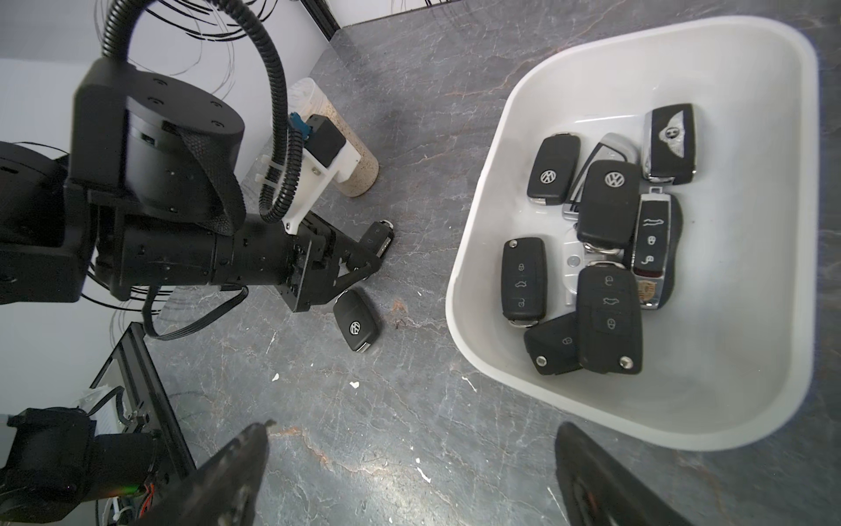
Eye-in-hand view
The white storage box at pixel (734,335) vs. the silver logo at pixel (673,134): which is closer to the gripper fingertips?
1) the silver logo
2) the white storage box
2
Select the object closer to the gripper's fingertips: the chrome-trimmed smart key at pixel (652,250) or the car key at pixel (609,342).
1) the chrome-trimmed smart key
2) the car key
2
